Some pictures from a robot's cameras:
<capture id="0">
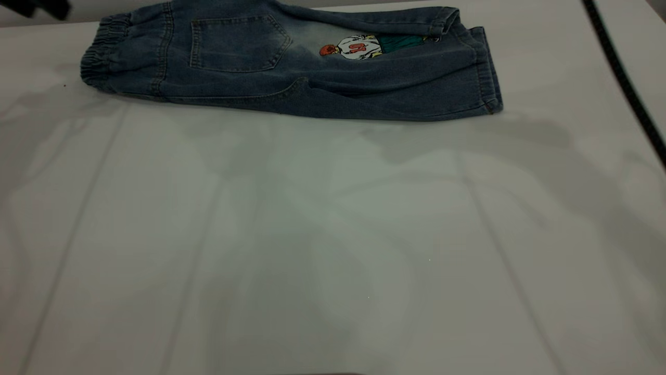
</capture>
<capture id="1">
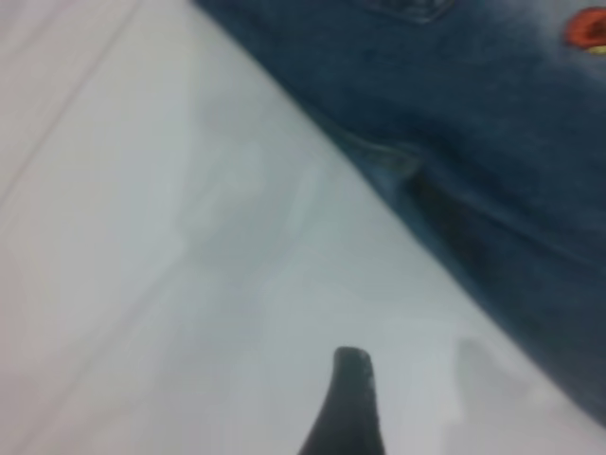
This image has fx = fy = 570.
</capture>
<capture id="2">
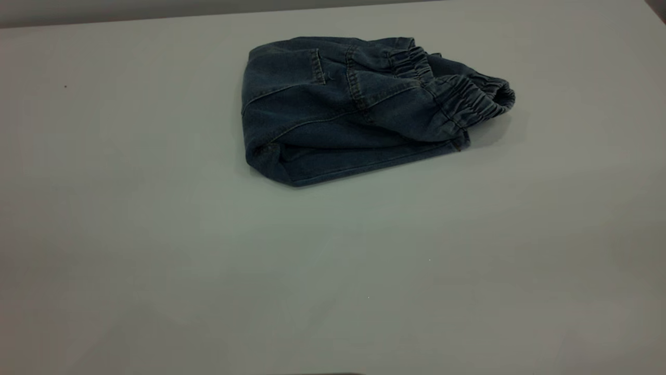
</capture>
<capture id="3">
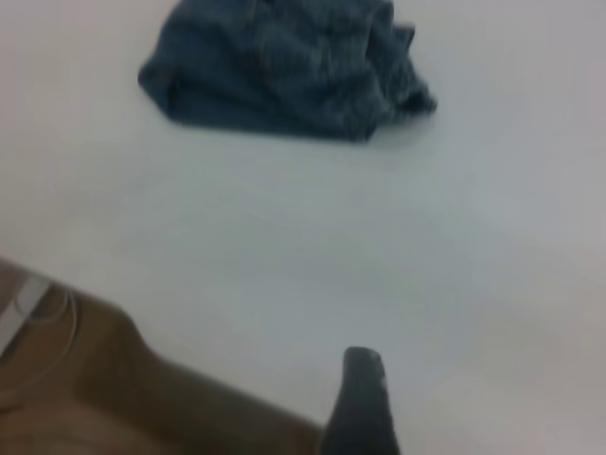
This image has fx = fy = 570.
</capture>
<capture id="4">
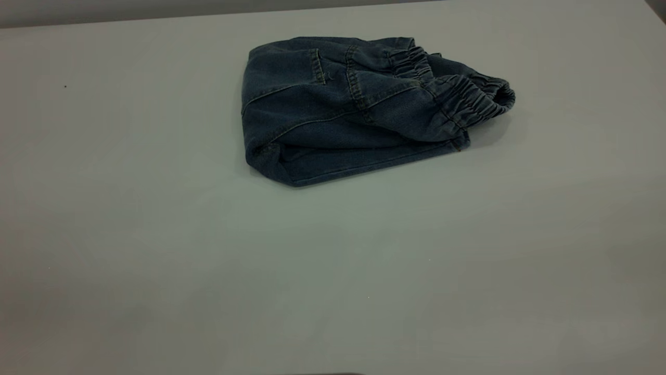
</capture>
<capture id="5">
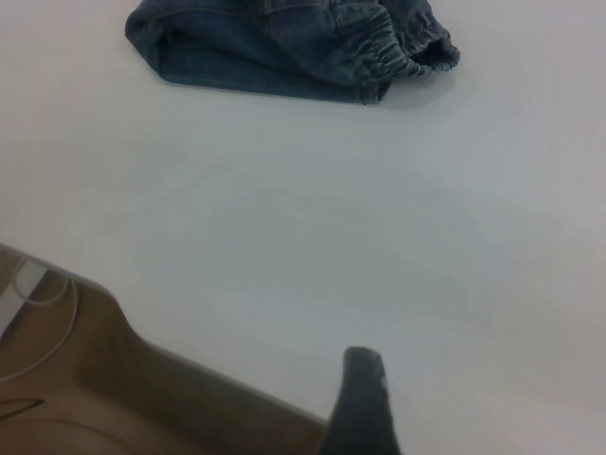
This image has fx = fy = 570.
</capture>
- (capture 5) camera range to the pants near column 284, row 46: 49 centimetres
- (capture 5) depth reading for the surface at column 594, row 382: 39 centimetres
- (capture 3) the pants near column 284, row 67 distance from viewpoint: 54 centimetres
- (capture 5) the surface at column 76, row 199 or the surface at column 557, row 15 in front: The surface at column 76, row 199
